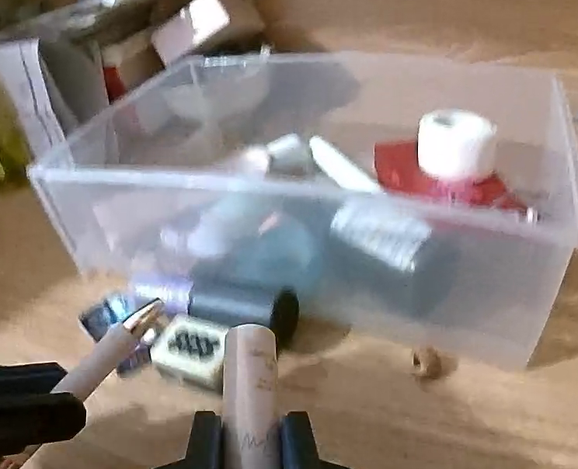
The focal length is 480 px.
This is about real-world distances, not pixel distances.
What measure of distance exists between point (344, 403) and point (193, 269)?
0.330 feet

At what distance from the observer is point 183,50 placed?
0.373 metres

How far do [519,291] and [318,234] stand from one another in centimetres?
7.8

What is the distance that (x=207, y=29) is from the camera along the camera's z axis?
35.8 centimetres

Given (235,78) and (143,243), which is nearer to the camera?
(143,243)

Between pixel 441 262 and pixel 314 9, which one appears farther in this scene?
pixel 314 9

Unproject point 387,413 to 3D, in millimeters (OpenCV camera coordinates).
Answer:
(39, 68, 175)

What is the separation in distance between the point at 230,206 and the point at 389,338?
0.089 meters

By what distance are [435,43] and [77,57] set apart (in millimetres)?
293

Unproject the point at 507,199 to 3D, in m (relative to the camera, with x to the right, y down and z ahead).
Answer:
(0.103, -0.020, 0.211)

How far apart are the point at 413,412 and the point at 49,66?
1.142 ft

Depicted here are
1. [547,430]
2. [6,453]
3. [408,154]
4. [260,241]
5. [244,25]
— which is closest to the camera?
[6,453]

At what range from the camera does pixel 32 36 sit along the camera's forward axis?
1.099ft

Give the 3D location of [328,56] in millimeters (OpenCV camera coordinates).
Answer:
(27, -116, 296)

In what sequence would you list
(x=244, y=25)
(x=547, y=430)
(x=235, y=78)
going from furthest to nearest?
1. (x=244, y=25)
2. (x=235, y=78)
3. (x=547, y=430)

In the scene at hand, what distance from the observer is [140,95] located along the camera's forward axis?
29.7cm

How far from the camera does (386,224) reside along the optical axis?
0.541 feet

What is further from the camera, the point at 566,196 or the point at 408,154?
the point at 408,154

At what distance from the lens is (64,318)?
24.8cm

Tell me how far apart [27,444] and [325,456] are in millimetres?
106

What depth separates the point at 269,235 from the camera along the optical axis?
0.635 feet

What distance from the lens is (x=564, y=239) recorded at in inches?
5.25

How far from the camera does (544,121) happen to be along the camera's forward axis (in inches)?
10.21
